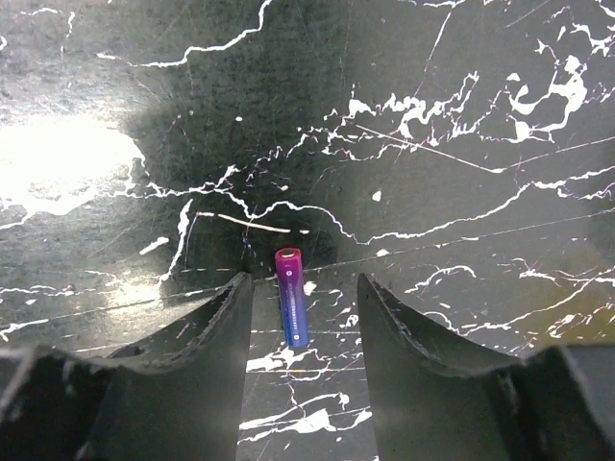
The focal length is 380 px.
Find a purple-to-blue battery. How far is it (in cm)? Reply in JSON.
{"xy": [291, 309], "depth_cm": 15.3}
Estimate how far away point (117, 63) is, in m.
0.11
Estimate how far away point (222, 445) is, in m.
0.10
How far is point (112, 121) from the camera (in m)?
0.12
